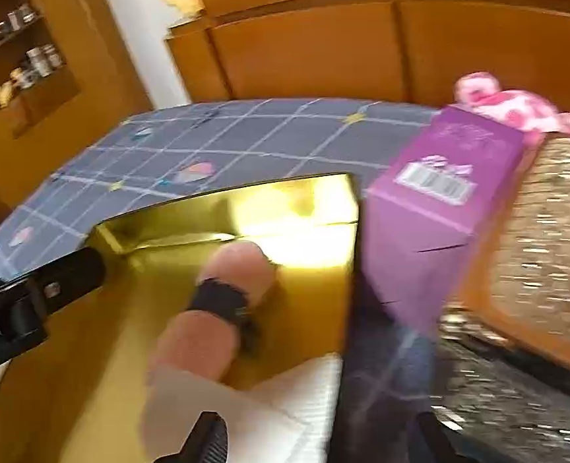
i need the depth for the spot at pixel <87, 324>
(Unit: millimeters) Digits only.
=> 358
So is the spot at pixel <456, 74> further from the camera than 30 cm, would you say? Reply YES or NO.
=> YES
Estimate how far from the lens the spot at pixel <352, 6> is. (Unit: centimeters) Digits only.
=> 51
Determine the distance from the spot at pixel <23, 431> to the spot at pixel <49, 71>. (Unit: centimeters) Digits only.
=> 278
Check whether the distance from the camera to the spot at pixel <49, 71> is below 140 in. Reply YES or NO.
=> YES
